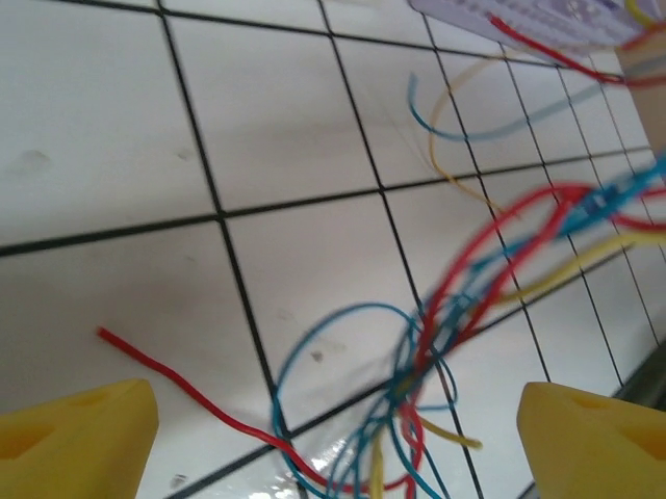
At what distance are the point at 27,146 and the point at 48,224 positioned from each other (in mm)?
30

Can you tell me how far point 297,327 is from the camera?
18.9 centimetres

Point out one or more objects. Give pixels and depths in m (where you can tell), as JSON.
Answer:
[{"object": "tiled table", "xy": [104, 125], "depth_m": 0.163}, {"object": "cables", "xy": [416, 359]}]

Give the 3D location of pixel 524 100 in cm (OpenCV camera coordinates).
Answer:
(17.4, -13.6, 36.6)

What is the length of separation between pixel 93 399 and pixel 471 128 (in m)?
0.30

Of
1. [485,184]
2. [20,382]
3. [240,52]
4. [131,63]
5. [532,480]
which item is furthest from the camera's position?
[485,184]

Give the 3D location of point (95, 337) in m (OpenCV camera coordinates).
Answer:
(-0.084, 0.030, 0.145)

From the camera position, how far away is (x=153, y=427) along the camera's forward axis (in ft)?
0.31

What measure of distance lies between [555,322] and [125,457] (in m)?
0.31

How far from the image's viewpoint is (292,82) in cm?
22.2

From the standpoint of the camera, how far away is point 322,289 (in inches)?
7.94

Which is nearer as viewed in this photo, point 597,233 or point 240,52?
point 240,52

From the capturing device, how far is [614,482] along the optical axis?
65 mm

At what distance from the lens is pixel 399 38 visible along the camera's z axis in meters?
0.28

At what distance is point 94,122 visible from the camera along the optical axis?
16.1cm

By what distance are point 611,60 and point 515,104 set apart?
28.3 centimetres

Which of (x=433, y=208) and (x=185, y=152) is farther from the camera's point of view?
(x=433, y=208)

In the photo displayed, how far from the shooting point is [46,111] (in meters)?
0.15
